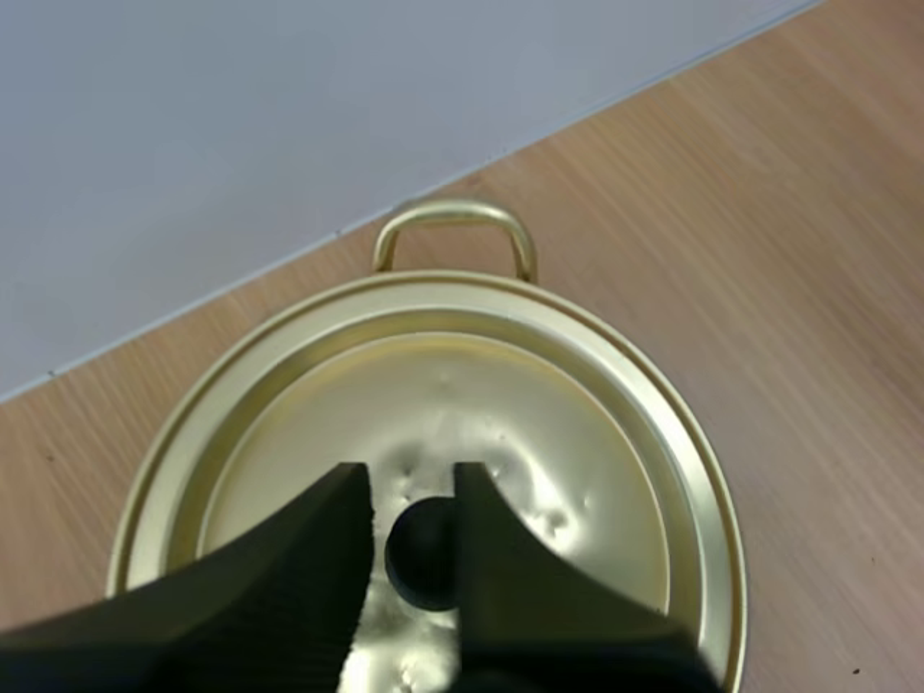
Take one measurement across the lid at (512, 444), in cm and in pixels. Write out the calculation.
Physical size ~ 16.2 cm
Opposite edges: (152, 448), (708, 443)
Size in the image = sqrt((708 - 152)**2 + (448 - 443)**2) = 556 px
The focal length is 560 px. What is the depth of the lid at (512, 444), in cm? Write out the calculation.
Distance from the camera = focal length * physical size / size in the image = 560 * 16.2 / 556 = 16.3 cm
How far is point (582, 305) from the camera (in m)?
0.267
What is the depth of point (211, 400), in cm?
16.4
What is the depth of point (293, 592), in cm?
8.3
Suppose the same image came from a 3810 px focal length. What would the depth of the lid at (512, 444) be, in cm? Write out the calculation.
Distance from the camera = focal length * physical size / size in the image = 3810 * 16.2 / 556 = 111.0 cm
